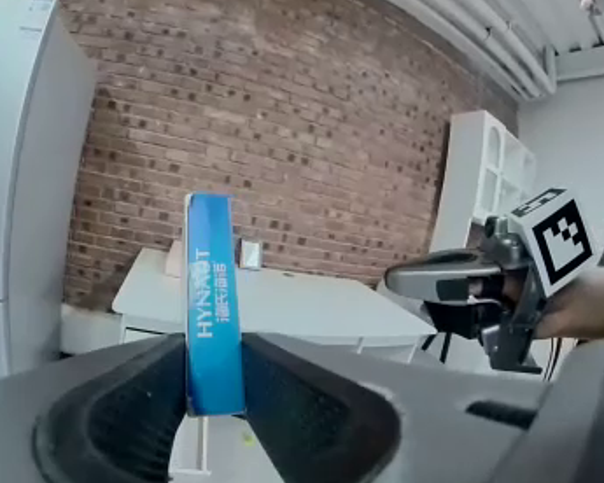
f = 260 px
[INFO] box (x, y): x=210, y=308
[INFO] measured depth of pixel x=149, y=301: 25.6 inches
